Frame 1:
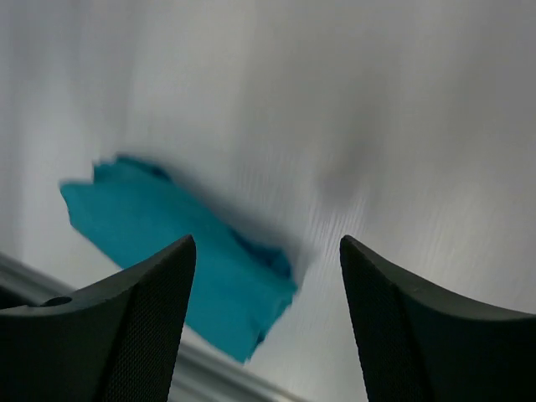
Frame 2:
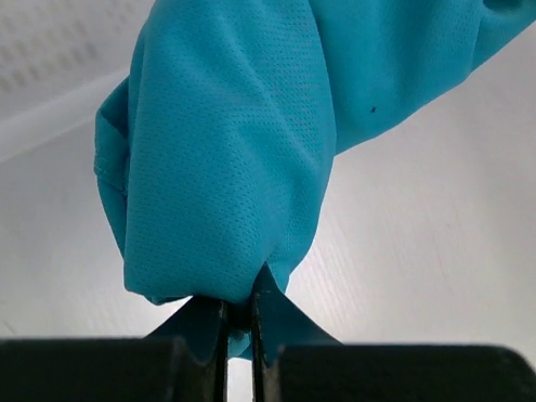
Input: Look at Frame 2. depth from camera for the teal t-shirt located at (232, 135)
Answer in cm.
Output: 10.9 cm.
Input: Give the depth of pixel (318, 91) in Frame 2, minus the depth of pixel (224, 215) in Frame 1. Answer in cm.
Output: -20.4 cm.
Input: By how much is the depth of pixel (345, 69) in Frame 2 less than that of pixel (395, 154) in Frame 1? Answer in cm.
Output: 12.7 cm.
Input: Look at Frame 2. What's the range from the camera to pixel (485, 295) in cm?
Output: 40.2 cm.
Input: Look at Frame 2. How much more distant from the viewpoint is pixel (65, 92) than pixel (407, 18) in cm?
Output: 12.5 cm.
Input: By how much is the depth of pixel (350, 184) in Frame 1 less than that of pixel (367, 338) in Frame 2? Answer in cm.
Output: 7.5 cm.
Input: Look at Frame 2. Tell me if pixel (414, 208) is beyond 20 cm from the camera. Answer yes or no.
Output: Yes.
